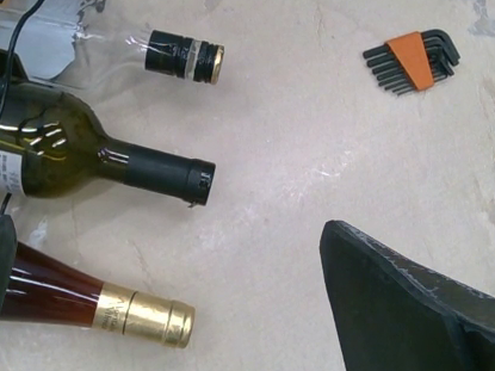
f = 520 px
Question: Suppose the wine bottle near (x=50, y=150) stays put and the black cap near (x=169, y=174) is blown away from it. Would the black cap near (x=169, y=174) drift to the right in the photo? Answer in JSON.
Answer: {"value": "yes"}

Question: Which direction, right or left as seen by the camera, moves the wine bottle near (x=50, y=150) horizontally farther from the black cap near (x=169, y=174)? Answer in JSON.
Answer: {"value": "left"}

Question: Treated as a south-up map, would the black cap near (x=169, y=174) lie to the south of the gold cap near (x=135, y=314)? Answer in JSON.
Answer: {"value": "yes"}

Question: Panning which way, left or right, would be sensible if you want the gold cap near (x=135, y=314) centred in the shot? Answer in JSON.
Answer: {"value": "left"}

